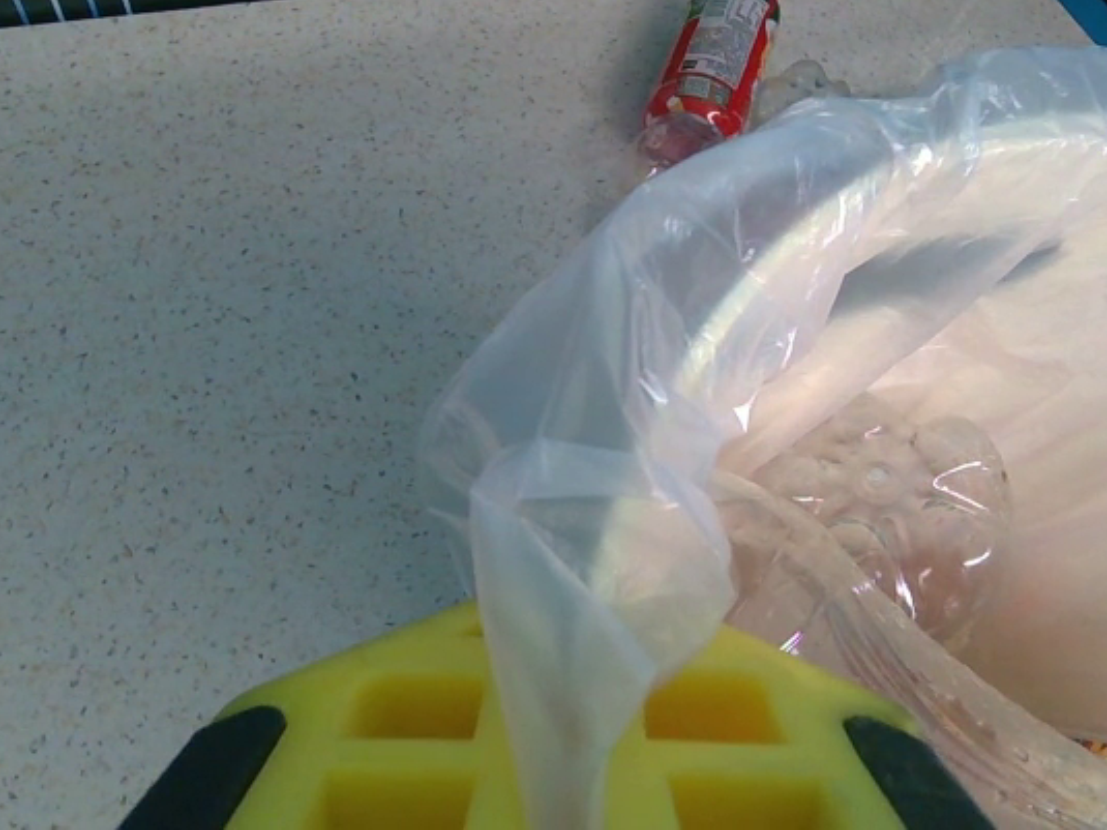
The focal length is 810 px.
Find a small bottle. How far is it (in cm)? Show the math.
Location: (700, 104)
Edges: (667, 63), (752, 100)
Apparent size = sqrt((752 - 667)^2 + (100 - 63)^2) = 93 px
True size: about 5.6 cm
Distance = focal length * true size / apparent size = 810 * 5.6 / 93 = 48.8 cm
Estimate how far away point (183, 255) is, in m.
0.41
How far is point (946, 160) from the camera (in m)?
0.11
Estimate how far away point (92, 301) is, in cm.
39.2
